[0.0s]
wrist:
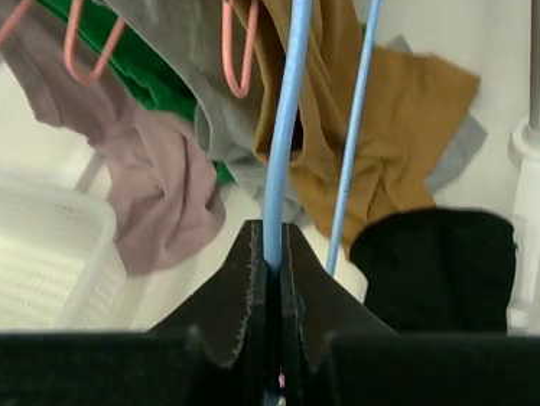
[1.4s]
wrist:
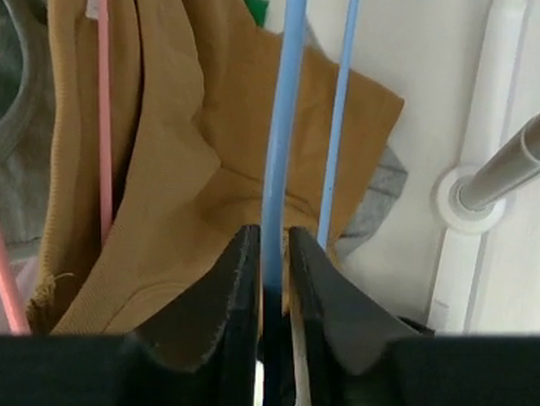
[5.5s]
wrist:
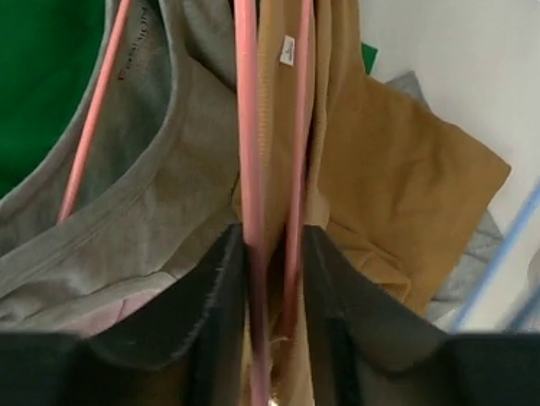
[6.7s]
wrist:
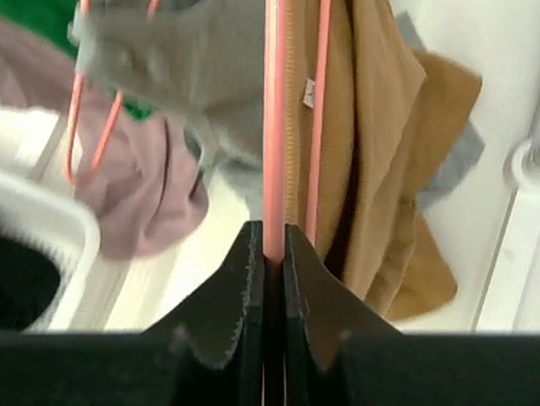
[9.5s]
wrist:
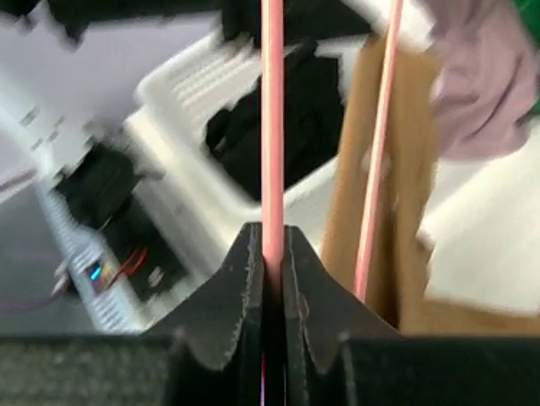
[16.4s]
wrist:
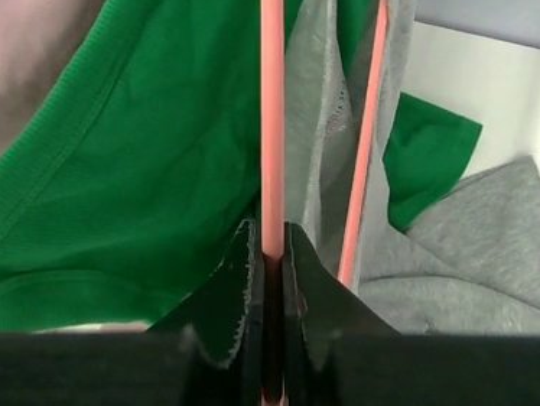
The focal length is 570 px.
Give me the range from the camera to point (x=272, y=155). About 11.8 centimeters.
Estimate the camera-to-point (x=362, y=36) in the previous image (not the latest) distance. About 36.2 centimeters.
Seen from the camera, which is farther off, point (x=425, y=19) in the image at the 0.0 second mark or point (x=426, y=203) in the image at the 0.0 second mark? Point (x=425, y=19) in the image at the 0.0 second mark.
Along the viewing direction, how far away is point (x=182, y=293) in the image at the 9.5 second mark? About 63.9 centimeters.
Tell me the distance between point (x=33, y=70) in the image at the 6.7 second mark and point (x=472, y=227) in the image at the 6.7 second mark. About 43.7 centimeters.
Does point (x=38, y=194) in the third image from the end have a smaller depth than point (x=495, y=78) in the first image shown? Yes.
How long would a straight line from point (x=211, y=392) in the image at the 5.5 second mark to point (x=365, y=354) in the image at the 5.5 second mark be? About 3.1 centimeters.
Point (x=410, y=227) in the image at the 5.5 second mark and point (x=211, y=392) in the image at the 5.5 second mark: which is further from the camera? Point (x=410, y=227) in the image at the 5.5 second mark.
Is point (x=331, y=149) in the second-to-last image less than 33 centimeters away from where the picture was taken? No.
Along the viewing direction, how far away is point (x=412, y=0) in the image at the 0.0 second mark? About 69.4 centimeters.
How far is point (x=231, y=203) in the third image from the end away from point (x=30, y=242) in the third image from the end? About 22.6 centimeters.
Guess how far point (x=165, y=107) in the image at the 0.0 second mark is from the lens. About 53.5 centimeters.
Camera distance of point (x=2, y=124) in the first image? About 82.0 centimeters.
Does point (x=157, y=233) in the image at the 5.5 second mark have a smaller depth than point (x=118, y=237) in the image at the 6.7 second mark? Yes.
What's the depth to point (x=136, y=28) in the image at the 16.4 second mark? About 18.9 centimeters.
